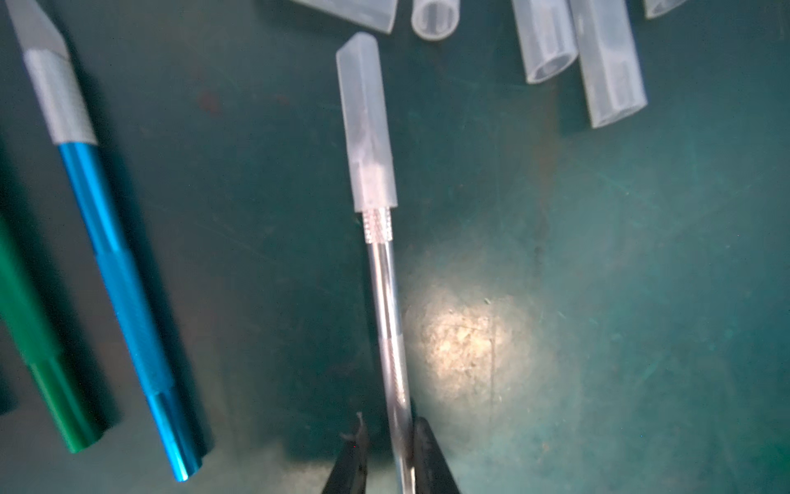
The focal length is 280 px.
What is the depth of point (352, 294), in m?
0.089
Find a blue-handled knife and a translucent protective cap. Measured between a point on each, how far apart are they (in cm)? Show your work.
Blue-handled knife: at (70, 110), depth ≈ 7.2 cm
Translucent protective cap: at (368, 150), depth ≈ 7.9 cm
Offset across the image ≈ 7.8 cm
Depth offset = 7.9 - 7.2 = 0.7 cm
Total distance = √(offset across the image² + depth offset²) = √(7.8² + 0.7²) = 7.8 cm
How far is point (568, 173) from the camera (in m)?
0.090
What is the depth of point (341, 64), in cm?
7.7
